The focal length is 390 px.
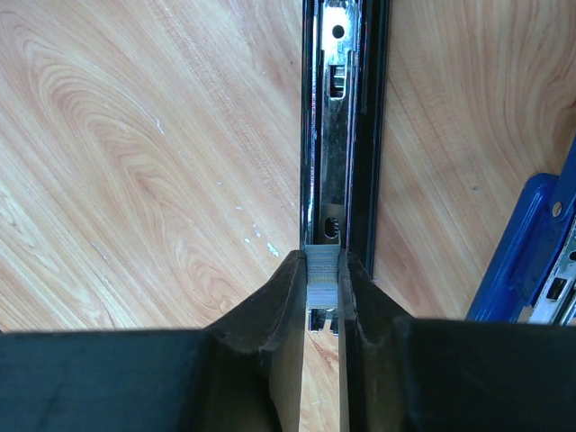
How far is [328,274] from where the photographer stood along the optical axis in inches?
5.75

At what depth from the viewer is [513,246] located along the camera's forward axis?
0.517 feet

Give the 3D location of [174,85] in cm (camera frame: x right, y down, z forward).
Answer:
(-5.0, -5.8, 17.4)

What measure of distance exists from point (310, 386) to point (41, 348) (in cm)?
22.2

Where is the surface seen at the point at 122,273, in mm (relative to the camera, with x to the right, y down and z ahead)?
(-94, 33, 230)

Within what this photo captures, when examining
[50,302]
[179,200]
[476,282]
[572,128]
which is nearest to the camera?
[572,128]

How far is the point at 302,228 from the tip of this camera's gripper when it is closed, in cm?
2.5

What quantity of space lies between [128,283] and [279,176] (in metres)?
0.118

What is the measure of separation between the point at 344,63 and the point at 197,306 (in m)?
0.158

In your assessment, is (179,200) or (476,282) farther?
(179,200)

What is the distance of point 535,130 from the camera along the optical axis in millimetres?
144

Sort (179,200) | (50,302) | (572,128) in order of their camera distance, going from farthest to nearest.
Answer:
1. (50,302)
2. (179,200)
3. (572,128)

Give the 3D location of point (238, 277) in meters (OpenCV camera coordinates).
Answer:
(-0.026, 0.033, 0.211)

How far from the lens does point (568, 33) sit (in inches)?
5.06

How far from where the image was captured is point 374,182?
0.162 meters

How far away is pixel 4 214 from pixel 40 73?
9.2 cm

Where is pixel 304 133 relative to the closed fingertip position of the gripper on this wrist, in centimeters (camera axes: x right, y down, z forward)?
(0.0, -5.0, 0.3)

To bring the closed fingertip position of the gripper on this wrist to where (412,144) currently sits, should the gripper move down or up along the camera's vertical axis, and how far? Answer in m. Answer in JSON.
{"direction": "up", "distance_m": 0.047}

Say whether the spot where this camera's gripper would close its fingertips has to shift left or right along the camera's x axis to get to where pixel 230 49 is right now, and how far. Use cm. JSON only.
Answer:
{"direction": "left", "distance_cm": 3.0}

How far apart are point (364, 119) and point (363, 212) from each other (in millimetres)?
40

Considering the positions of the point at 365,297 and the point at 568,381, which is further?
the point at 365,297

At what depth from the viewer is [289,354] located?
78 millimetres

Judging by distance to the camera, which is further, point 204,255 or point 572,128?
point 204,255

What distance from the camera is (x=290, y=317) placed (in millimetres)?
85

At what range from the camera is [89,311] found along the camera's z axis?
0.251 meters

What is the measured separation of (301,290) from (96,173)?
0.143 meters

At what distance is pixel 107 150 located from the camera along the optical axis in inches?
7.76
